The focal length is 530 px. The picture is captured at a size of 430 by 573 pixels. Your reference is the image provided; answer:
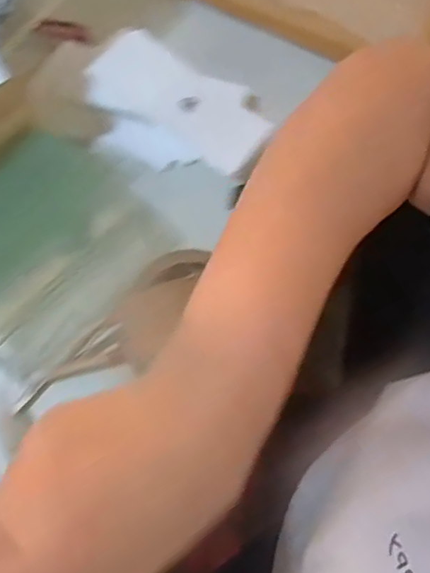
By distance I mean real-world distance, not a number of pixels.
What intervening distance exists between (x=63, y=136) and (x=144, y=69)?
0.287ft

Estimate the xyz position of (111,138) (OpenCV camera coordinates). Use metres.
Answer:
(-0.087, -0.125, 0.434)

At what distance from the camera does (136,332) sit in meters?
0.367

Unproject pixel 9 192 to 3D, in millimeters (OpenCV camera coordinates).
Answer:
(-163, -75, 413)

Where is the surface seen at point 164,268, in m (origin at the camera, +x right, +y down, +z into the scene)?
(-0.036, -0.014, 0.380)

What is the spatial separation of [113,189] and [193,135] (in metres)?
0.081

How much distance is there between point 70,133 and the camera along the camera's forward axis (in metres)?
0.426

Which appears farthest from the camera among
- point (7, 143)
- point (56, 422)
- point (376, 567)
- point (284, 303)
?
point (7, 143)

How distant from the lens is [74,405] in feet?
0.714

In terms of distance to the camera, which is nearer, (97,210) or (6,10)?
(6,10)

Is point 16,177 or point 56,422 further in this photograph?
point 16,177

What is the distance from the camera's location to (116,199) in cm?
43.4

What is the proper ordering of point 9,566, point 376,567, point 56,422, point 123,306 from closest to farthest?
1. point 9,566
2. point 56,422
3. point 376,567
4. point 123,306

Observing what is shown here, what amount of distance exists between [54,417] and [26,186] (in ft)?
0.853

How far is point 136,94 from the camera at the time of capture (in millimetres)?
403

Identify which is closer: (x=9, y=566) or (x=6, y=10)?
(x=9, y=566)

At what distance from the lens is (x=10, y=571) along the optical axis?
189 mm

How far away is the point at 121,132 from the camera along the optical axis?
0.433 metres

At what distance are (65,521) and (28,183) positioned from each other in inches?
11.54

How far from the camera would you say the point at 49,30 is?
441 millimetres

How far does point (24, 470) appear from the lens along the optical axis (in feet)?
0.666

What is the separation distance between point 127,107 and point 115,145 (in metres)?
0.038

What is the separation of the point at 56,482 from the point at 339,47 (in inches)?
16.70
